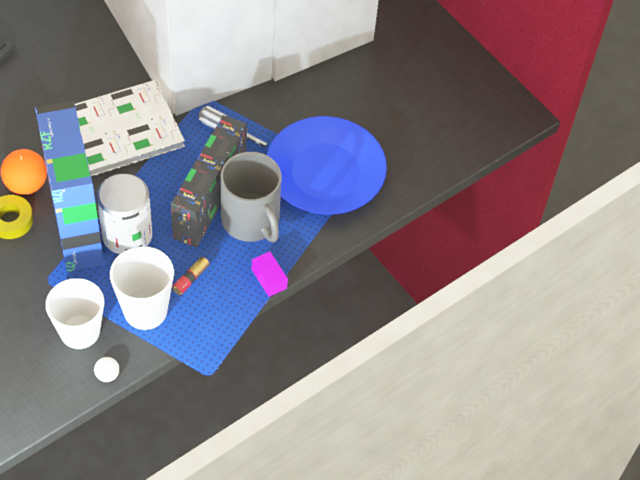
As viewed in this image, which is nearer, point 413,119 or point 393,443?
point 393,443

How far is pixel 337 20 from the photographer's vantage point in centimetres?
224.8

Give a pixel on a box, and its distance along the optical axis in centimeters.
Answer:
(70,185), 190.7 centimeters

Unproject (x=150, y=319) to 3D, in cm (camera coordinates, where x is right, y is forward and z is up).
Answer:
(-23.9, 200.1, -11.2)

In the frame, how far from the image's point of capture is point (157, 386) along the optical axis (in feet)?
9.702

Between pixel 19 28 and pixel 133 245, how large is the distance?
48.6 centimetres

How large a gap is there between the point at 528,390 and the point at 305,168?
1.778 ft

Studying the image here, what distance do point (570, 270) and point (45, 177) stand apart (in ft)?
2.903

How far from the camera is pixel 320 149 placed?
2214 mm

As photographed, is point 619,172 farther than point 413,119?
Yes

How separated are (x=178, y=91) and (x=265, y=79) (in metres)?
0.161

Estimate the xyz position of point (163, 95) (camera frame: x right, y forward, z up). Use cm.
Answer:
(-24.8, 225.0, 22.9)

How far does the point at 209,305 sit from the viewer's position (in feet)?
6.747

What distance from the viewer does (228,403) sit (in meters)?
2.945

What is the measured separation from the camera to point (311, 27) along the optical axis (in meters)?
2.226

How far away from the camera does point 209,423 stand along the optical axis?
2.918 metres

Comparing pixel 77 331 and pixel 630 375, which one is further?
pixel 630 375

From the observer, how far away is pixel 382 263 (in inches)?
123.85

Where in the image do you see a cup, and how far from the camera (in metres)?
(141, 282), 2.038 metres
